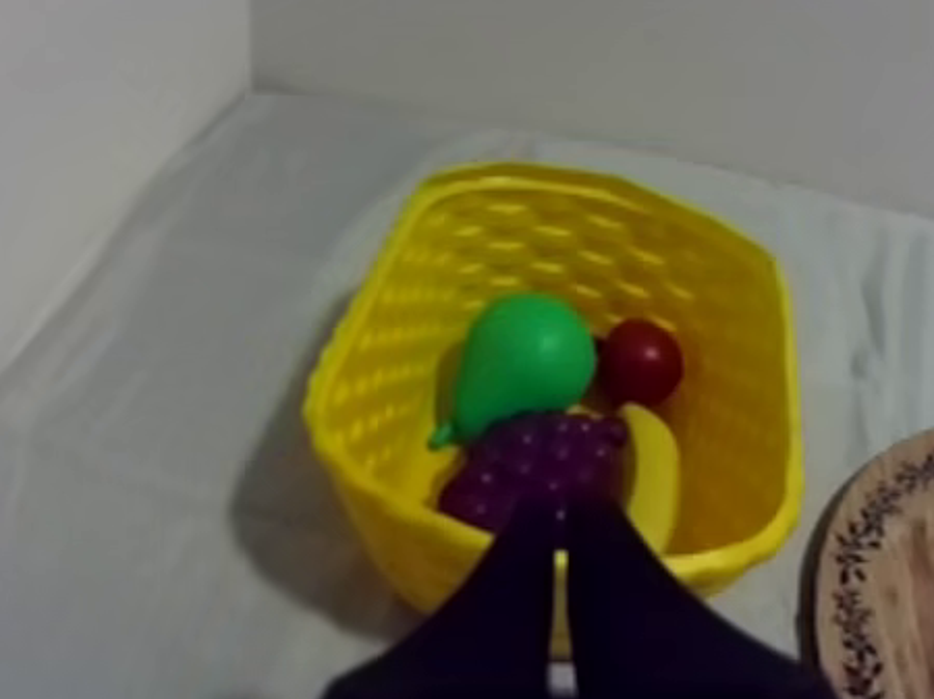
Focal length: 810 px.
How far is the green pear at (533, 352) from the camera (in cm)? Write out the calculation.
Real span ≈ 7.5 cm
Edge pixels: (450, 382), (589, 333)
Span in pixels = sqrt((589 - 450)^2 + (382 - 333)^2) = 147 px
Distance = focal length * real span / span in pixels = 810 * 7.5 / 147 = 41.3 cm
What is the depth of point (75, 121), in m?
0.452
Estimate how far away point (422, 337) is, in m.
0.406
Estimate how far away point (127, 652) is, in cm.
30.2
